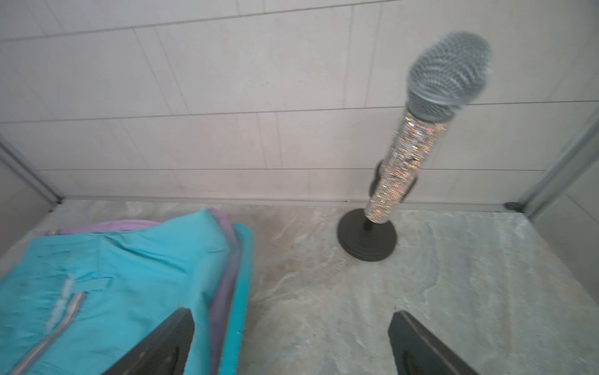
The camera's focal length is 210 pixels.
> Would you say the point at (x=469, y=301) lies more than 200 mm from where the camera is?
yes
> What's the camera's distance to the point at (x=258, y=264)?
I'd estimate 390 mm.
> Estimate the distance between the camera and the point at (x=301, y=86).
The depth is 347 mm.
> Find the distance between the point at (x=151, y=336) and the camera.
73 mm or so.
